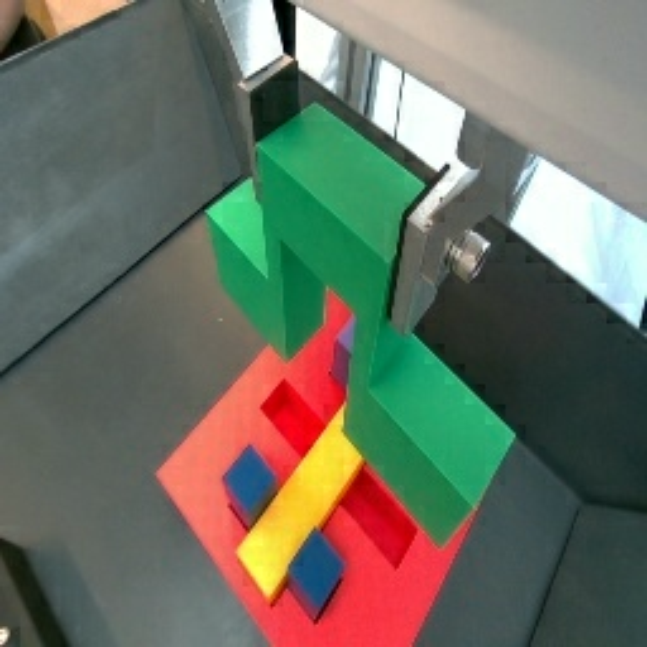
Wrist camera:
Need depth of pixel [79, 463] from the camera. 40.5 centimeters
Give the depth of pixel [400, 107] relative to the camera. 51.3 centimeters
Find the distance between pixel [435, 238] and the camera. 10.7 centimeters
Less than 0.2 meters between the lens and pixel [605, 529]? no
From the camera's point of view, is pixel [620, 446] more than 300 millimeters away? yes
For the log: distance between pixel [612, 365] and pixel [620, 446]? 6.7 centimeters
